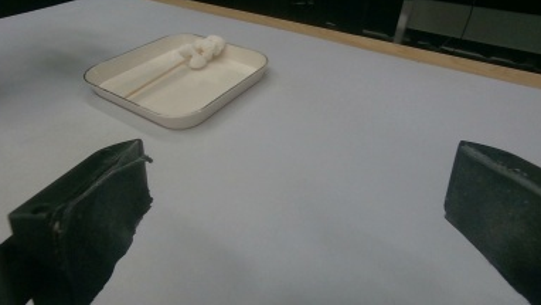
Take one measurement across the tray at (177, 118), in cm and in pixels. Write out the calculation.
Physical span: about 15.5 cm
Edge pixels: (120, 106), (252, 49)
Span in pixels = sqrt((252 - 120)^2 + (106 - 49)^2) = 144 px
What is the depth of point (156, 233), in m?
0.185
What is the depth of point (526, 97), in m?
0.307
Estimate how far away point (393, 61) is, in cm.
37.4
